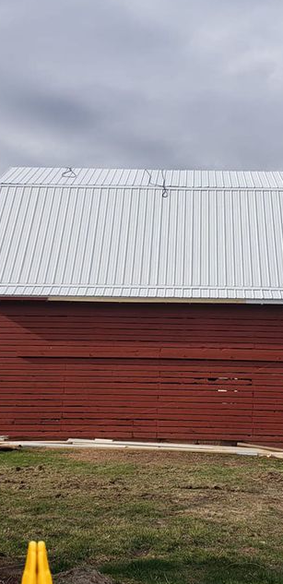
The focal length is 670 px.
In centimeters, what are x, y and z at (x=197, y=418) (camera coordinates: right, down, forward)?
(146, 327, 1719)

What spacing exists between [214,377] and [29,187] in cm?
820

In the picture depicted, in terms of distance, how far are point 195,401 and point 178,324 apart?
2.08m

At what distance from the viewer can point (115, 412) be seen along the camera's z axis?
17.4 meters

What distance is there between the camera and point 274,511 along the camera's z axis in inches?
371

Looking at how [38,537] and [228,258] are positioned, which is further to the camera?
[228,258]

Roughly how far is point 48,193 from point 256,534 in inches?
570

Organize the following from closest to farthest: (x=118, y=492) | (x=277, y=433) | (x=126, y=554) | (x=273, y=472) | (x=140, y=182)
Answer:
1. (x=126, y=554)
2. (x=118, y=492)
3. (x=273, y=472)
4. (x=277, y=433)
5. (x=140, y=182)

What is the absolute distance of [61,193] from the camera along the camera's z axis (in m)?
20.4

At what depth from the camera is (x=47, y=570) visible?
367 cm

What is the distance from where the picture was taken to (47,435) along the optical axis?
17.4m

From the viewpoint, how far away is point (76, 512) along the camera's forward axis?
28.8 feet

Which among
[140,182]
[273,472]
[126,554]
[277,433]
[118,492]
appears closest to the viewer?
[126,554]

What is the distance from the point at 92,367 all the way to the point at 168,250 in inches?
154

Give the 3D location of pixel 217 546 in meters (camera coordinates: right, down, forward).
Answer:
(0.83, 2.78, 7.17)

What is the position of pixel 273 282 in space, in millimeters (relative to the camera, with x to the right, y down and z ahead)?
(3478, -244, 17603)

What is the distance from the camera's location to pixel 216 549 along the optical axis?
7.04 m

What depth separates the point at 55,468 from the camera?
13.2 metres

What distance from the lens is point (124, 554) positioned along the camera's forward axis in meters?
6.71

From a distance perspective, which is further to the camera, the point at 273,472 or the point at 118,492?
the point at 273,472

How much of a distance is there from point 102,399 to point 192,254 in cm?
469

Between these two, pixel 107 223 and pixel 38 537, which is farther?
pixel 107 223

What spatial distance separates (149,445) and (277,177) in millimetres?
9713
